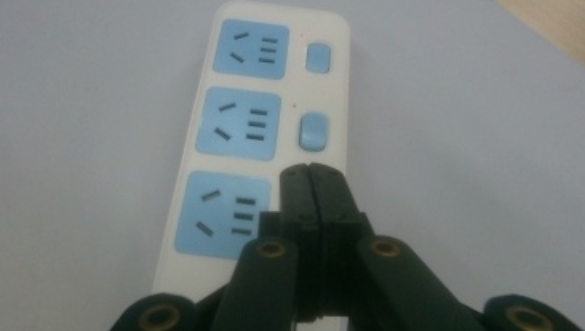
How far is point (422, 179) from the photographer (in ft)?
0.619

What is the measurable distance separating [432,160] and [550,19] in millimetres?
174

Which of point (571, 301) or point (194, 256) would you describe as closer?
point (194, 256)

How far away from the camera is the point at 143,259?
15.6 centimetres

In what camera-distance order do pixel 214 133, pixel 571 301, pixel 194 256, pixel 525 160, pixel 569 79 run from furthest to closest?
pixel 569 79
pixel 525 160
pixel 571 301
pixel 214 133
pixel 194 256

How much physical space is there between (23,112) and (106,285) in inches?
4.09

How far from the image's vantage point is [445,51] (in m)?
0.226

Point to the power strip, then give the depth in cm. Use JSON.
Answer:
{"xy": [250, 82], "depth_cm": 16.5}

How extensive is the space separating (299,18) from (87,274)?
0.535ft

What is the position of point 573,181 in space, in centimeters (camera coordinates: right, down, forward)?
(15.6, 0.9, 19.9)

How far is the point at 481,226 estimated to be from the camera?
18.2 cm

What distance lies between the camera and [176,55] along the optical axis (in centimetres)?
20.1

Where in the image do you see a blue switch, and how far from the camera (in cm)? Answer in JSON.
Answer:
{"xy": [310, 133], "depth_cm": 15.6}

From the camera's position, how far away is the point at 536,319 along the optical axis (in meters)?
0.057

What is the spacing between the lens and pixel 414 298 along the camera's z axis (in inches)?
2.31

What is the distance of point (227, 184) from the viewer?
0.473ft

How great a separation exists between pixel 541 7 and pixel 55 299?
366mm

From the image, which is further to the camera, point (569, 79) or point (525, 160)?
point (569, 79)

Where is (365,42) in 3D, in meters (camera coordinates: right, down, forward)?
(0.046, -0.077, 0.221)
